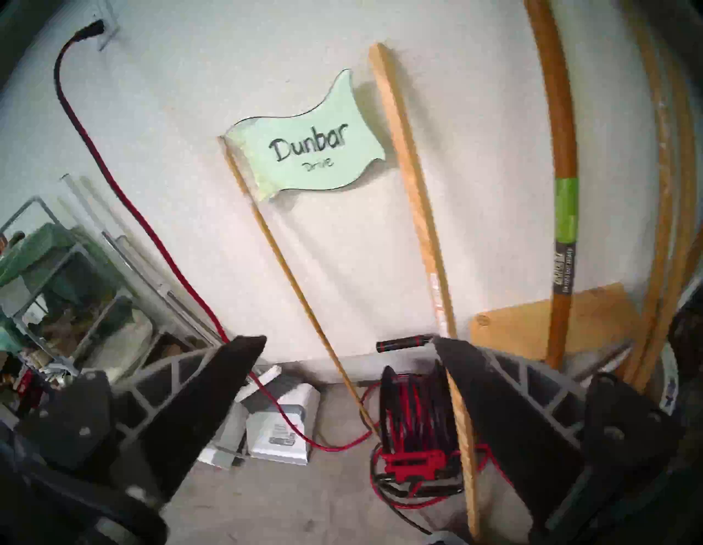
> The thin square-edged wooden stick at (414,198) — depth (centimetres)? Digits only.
35.6
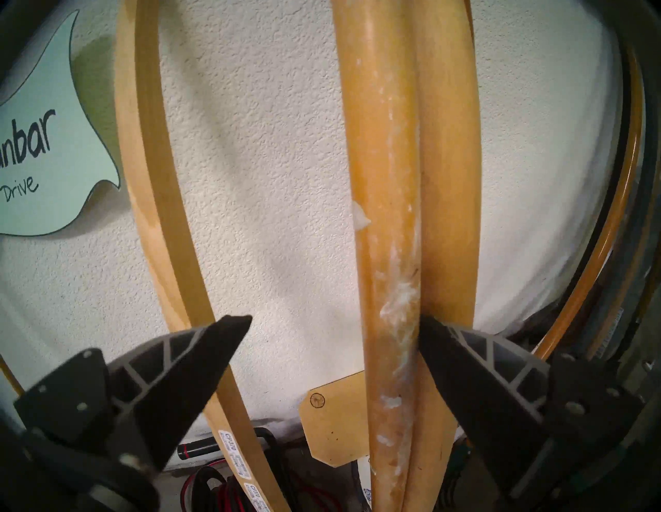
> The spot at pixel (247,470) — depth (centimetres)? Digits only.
14.9
